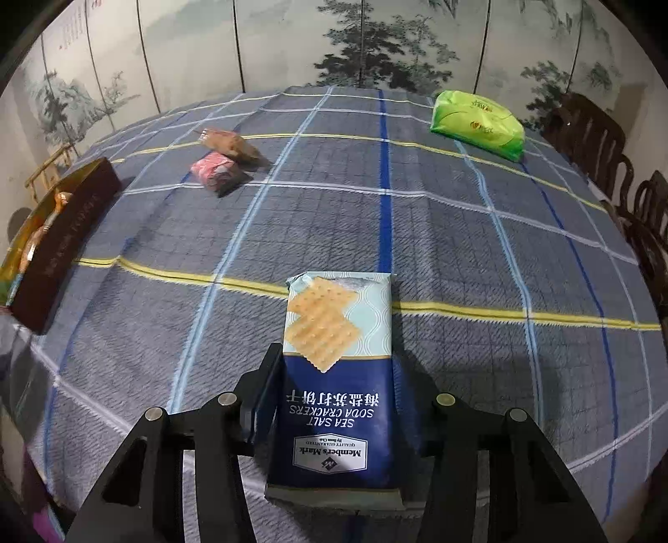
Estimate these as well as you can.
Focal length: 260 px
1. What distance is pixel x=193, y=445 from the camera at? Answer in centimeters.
roughly 6.2 centimetres
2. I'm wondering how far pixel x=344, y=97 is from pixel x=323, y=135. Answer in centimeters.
roughly 19.8 centimetres
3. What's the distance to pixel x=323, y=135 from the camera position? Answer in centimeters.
roughly 27.4 centimetres
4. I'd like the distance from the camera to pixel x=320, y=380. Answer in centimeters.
roughly 10.4 centimetres
